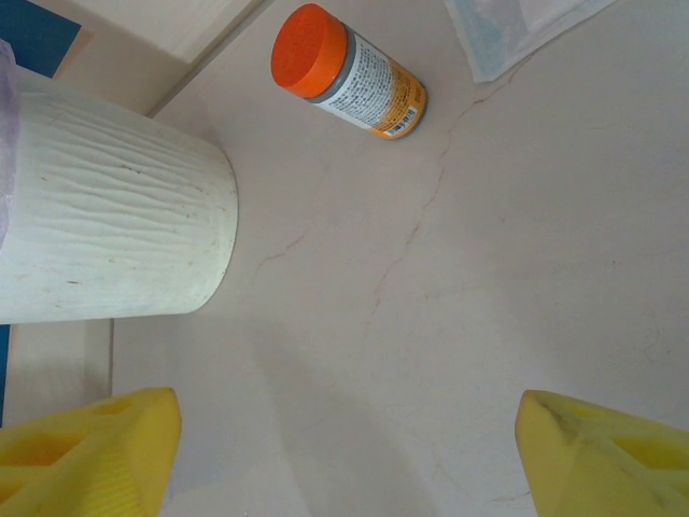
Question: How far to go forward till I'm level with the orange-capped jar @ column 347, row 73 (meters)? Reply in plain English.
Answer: Approximately 0.210 meters.

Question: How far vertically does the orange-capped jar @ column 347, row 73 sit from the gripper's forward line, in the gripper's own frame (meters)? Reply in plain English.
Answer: Go 0.057 meters up.

